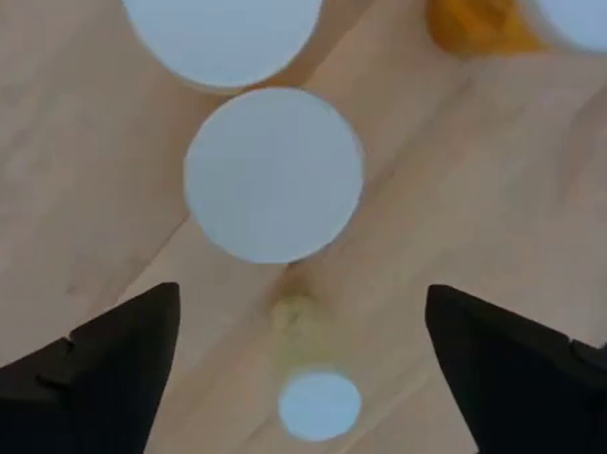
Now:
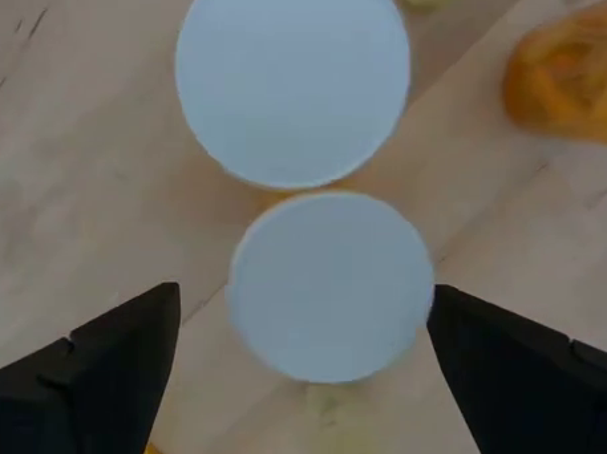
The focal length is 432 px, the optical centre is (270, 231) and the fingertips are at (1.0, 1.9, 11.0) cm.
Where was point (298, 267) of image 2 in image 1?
[247, 157]
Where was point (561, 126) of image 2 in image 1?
[474, 38]
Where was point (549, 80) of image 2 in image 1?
out of view
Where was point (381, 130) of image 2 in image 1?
[304, 24]
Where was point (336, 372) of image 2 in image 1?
[286, 251]
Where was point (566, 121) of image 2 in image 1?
[479, 31]
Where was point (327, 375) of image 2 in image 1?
[278, 253]
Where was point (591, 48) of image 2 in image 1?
out of view
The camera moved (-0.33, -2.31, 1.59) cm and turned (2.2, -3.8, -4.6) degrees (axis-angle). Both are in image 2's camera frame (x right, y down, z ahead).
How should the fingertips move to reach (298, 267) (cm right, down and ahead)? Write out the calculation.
In image 1: (247, 157)
Lens distortion: small
Corrected for the turn = (247, 157) rotated by (-2.2, 3.8, 4.6) degrees = (281, 174)
Shift in y = 174 - 267 = -93 px
Pixels from centre = 174 - 231 = -57 px
Depth = (focal length × move down - pixels from centre × move ahead) / shift = (432 × (-2.31) - (-57) × 1.59) / (-93) = (-997.92 - (-90.63)) / (-93) = -907.29 / (-93) = 9.8 cm
Right of the camera = (x - centre x) × depth / focal length = (298 - 270) × 9.8 / 432 = 0.6 cm
Down from the camera = (y - centre y) × depth / focal length = (267 - 231) × 9.8 / 432 = 0.8 cm
Offset = (right, down, depth) - fingertips = (0.6, 0.8, 9.8) - (1.0, 1.9, 11.0) = (-0.4, -1.1, -1.2) cm
Would closing now pinch that exact spot? maybe
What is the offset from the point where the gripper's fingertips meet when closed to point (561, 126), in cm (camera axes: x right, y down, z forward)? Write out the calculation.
In image 1: (474, 38)
Lens distortion: small
Corrected for the turn = (474, 38) rotated by (-2.2, 3.8, 4.6) degrees = (521, 69)
Shift in y = 69 - 126 = -57 px
Pixels from centre = 69 - 231 = -162 px
Depth = (focal length × move down - pixels from centre × move ahead) / shift = (432 × (-2.31) - (-162) × 1.59) / (-57) = (-997.92 - (-257.58)) / (-57) = -740.34 / (-57) = 13.0 cm
Right of the camera = (x - centre x) × depth / focal length = (561 - 270) × 13.0 / 432 = 8.8 cm
Down from the camera = (y - centre y) × depth / focal length = (126 - 231) × 13.0 / 432 = -3.2 cm
Offset = (right, down, depth) - fingertips = (8.8, -3.2, 13.0) - (1.0, 1.9, 11.0) = (7.8, -5.1, 2.0) cm
Would closing now pinch that exact spot? no
